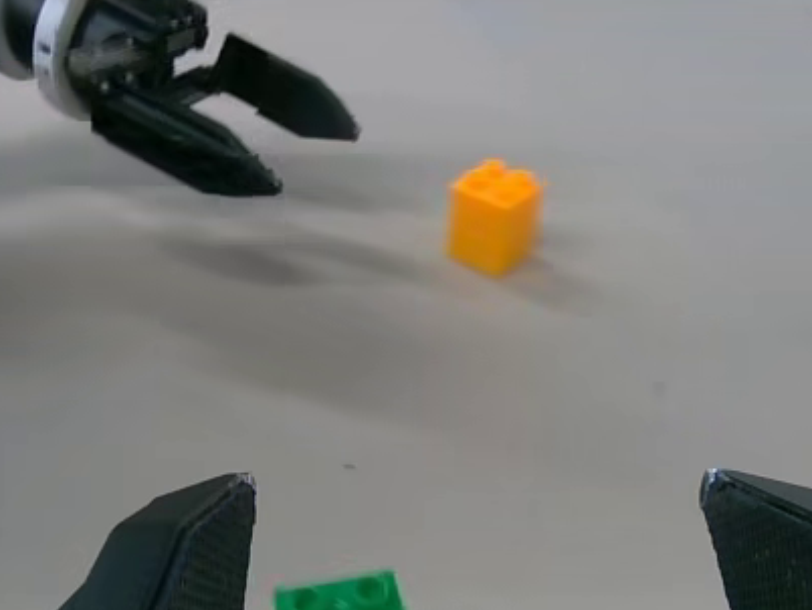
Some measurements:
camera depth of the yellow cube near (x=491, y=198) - 353 millimeters
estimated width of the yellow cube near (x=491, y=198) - 41 millimeters
